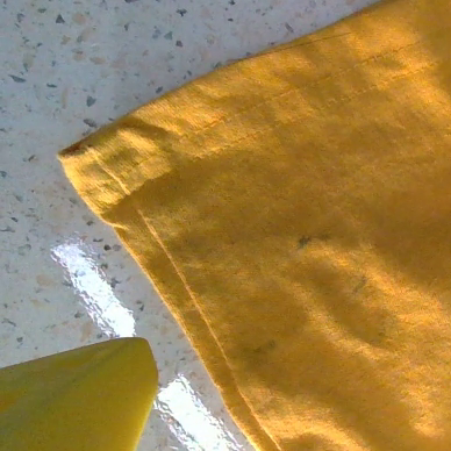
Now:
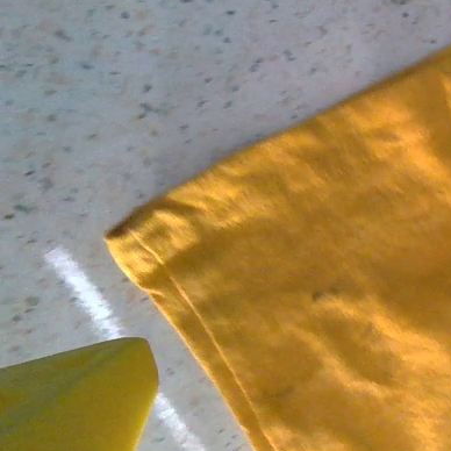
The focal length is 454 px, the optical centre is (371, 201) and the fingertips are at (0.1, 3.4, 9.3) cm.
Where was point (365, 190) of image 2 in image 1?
[362, 124]
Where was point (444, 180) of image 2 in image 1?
out of view
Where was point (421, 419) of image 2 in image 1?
[417, 386]
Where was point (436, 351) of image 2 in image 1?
[437, 311]
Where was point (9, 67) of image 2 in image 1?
out of view
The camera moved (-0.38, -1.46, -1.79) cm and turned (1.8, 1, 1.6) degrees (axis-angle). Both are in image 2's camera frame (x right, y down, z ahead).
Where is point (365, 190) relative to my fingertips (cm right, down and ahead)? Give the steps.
Same point in image 1: (362, 124)
Lens distortion: small
With the camera's turn undone = (362, 124) rotated by (-1.8, -1, -1.6) degrees = (352, 139)
Parallax in y = 139 - 190 = -51 px
Pixels from centre = 139 - 201 = -62 px
Depth = (focal length * move down - pixels from centre * move ahead) / parallax = (454 * (-1.46) - (-62) * (-1.79)) / (-51) = (-662.84 - 110.98) / (-51) = -773.82 / (-51) = 15.2 cm
Right of the camera = (x - centre x) * depth / focal length = (365 - 371) * 15.2 / 454 = -0.2 cm
Down from the camera = (y - centre y) * depth / focal length = (190 - 201) * 15.2 / 454 = -0.4 cm
From the fingertips = (right, down, depth) - fingertips = (-0.2, -0.4, 15.2) - (0.1, 3.4, 9.3) = (-0.3, -3.8, 5.9) cm
Between the fingers? no
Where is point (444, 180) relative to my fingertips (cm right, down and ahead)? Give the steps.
Same point in image 1: out of view, so can't triangulate
Estimated depth ~ 15.9 cm
Right of the camera = (x - centre x) * depth / focal length = (444 - 371) * 15.9 / 454 = 2.6 cm
Down from the camera = (y - centre y) * depth / focal length = (180 - 201) * 15.9 / 454 = -0.7 cm
From the fingertips = (right, down, depth) - fingertips = (2.6, -0.7, 15.9) - (0.1, 3.4, 9.3) = (2.5, -4.1, 6.6) cm
Between the fingers? no
